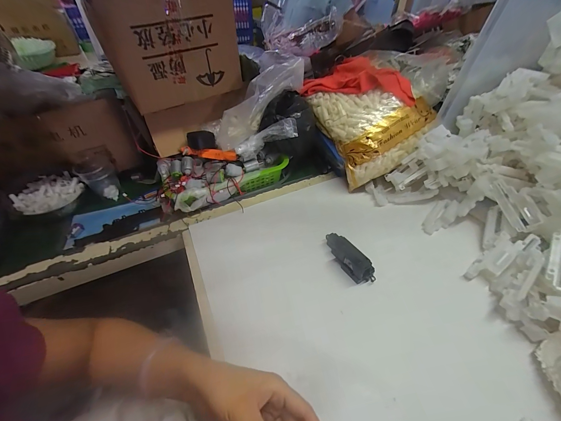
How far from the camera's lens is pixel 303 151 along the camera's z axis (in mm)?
595

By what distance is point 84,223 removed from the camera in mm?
504

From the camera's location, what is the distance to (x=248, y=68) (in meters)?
0.640

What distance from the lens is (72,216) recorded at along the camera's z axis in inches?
20.27

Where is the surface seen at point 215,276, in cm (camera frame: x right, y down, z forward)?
(-11.3, 11.4, 43.2)

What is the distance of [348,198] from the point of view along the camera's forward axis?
1.737ft

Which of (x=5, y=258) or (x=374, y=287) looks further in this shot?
(x=5, y=258)

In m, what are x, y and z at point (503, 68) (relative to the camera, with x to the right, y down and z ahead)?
(0.452, -0.286, 0.504)

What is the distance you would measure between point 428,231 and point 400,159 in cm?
15.0

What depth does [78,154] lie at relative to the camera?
1.765 ft

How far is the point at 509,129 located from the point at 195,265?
1.982ft

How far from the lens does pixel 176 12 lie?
37.9 centimetres

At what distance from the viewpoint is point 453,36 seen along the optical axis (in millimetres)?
619

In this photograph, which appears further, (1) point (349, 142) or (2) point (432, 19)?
(2) point (432, 19)

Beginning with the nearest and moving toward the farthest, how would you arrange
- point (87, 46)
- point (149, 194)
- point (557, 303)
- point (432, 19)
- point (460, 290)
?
point (557, 303) < point (460, 290) < point (149, 194) < point (432, 19) < point (87, 46)

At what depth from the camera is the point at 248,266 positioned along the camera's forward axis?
0.444 m

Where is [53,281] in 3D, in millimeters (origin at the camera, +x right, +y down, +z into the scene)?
(-388, 122, 427)

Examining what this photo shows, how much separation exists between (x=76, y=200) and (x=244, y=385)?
50.9cm

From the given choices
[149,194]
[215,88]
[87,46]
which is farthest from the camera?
[87,46]

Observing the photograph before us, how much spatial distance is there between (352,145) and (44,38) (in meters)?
1.291

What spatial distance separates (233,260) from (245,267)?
27mm

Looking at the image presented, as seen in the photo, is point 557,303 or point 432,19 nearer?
point 557,303

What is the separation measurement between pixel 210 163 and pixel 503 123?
1.799ft
